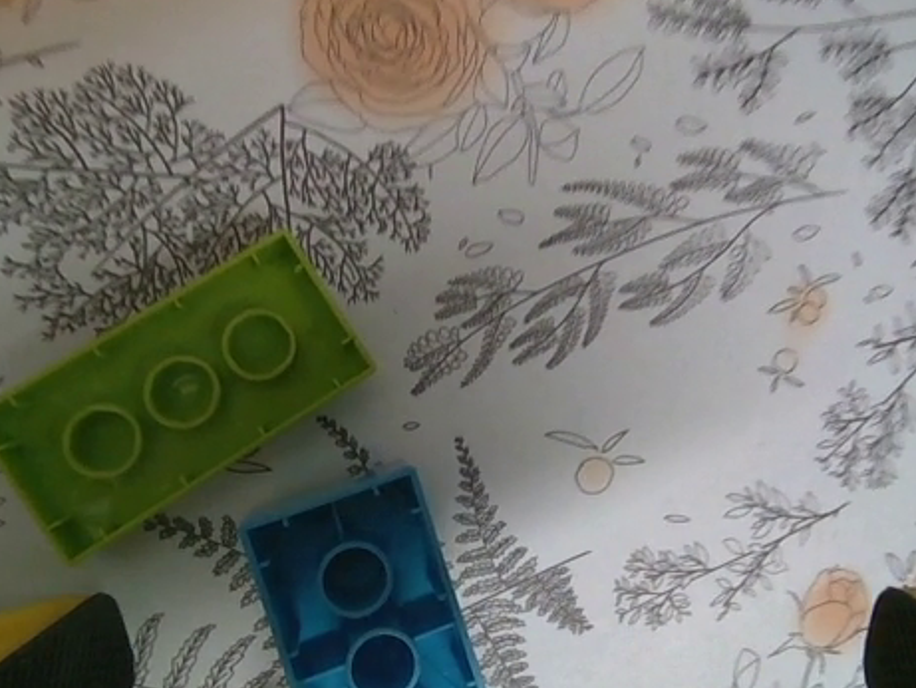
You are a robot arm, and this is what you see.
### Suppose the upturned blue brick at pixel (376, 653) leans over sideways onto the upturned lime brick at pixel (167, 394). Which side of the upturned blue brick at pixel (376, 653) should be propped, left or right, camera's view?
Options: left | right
left

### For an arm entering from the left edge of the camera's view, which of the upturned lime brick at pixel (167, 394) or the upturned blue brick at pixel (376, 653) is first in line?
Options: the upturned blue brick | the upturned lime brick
the upturned lime brick

